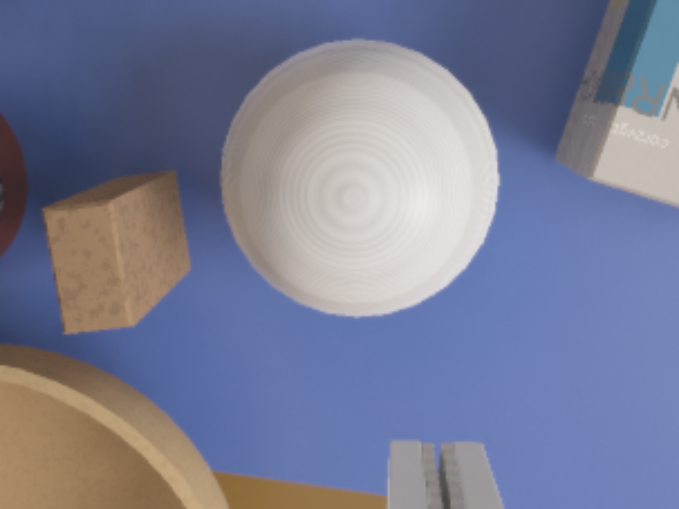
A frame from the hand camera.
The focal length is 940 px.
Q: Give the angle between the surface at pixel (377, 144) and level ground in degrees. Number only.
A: 23
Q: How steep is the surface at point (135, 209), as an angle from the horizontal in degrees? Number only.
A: 90
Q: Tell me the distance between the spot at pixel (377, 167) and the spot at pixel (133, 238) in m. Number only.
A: 0.05
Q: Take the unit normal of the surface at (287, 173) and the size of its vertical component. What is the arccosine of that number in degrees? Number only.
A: 25
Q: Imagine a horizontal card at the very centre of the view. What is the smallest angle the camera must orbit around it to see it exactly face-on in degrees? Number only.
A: 12
